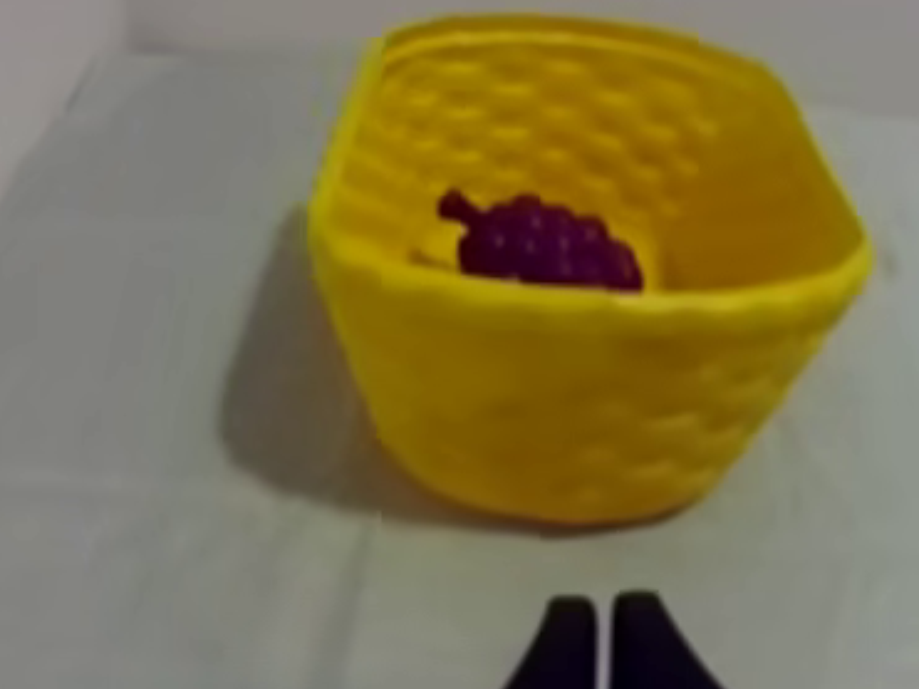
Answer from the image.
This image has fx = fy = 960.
**Tell me how wide the yellow basket seen at 570,402 is.**
I'd say 17.5 cm.

**Along the viewing direction, how far away is the yellow basket seen at 570,402?**
30.2 cm.

